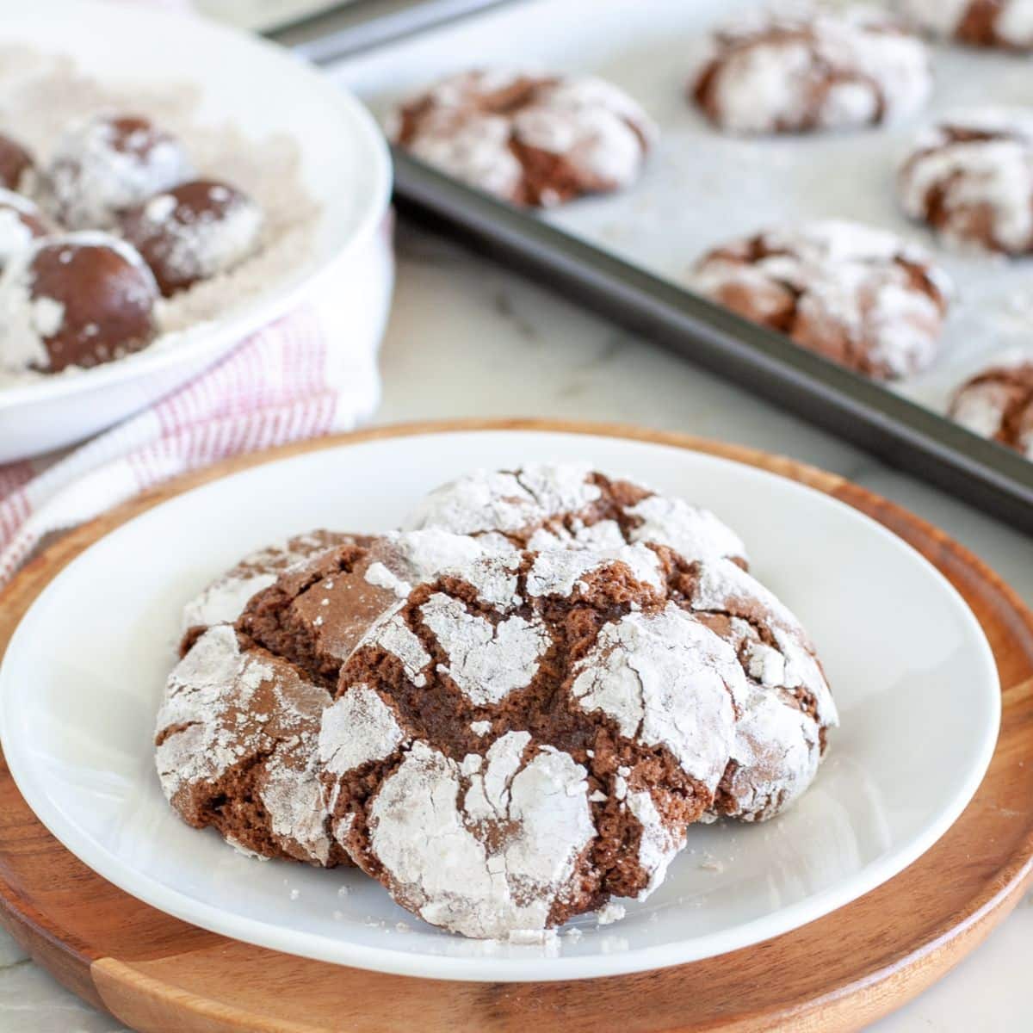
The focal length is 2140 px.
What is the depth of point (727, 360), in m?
0.493
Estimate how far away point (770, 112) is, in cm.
64.4
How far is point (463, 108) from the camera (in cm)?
62.2
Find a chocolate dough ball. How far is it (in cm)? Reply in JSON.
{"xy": [110, 169], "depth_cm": 52.3}
